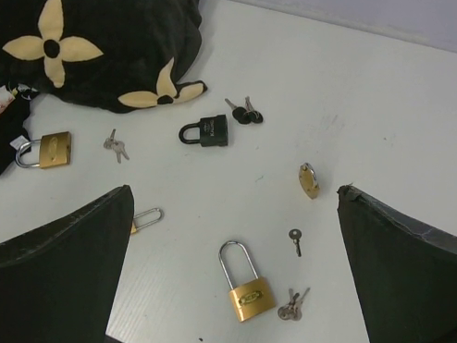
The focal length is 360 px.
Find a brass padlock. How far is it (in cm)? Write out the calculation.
Position in the image: (55, 145)
Opposite edges: (14, 157), (70, 147)
Size in the image = √((70 − 14)² + (157 − 147)²) = 57 px
True size ≈ 10.7 cm
Distance = focal length × true size ÷ size in the image = 360 × 10.7 ÷ 57 = 67.6 cm
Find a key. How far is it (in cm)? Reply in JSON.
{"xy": [293, 234], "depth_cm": 56.9}
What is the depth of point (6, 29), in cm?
58.9
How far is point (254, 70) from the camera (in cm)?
72.2
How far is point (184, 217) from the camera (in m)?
0.592
